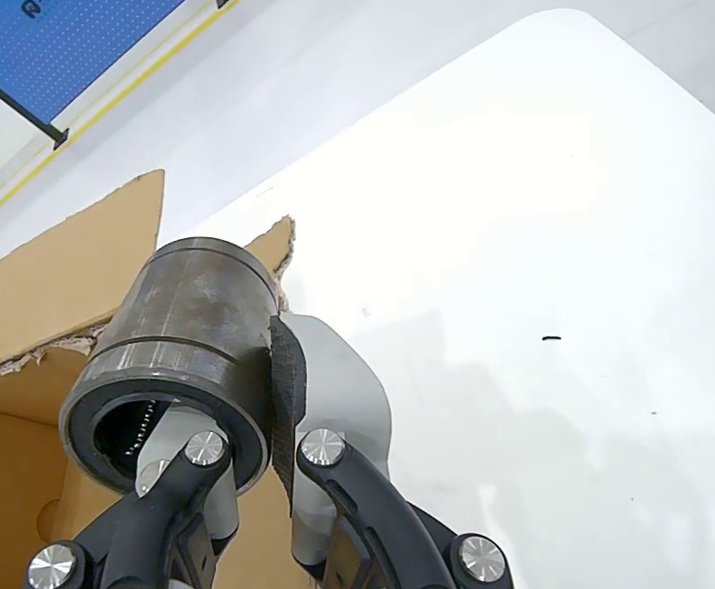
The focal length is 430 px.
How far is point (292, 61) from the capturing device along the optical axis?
6.264 feet

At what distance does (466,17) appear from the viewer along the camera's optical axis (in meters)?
1.56

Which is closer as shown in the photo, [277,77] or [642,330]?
[642,330]

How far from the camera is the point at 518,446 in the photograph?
301 millimetres

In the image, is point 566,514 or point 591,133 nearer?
point 566,514

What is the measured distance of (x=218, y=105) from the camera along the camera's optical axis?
2030 millimetres

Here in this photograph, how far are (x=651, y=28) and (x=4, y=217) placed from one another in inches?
134.82

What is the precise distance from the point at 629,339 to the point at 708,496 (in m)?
0.10

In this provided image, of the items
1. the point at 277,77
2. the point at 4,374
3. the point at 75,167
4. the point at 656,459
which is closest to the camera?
the point at 656,459

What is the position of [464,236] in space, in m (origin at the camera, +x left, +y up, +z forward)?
(-0.087, 0.048, 0.391)

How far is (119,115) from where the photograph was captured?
246.0 centimetres

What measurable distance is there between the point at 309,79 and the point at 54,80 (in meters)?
1.81

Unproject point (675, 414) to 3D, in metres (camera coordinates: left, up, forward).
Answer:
(-0.194, -0.074, 0.276)

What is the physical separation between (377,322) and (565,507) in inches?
7.68

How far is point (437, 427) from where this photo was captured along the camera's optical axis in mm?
328

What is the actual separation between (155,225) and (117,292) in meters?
0.05

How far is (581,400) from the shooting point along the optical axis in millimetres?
300

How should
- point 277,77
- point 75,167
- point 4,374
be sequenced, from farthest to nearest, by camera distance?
point 75,167
point 277,77
point 4,374

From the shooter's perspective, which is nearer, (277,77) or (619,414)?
(619,414)

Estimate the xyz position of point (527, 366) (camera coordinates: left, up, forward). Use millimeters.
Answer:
(-119, -53, 323)

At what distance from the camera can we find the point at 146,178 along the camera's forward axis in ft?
1.08

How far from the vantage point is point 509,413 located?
0.31 metres

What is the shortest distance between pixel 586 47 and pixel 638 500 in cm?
38.8
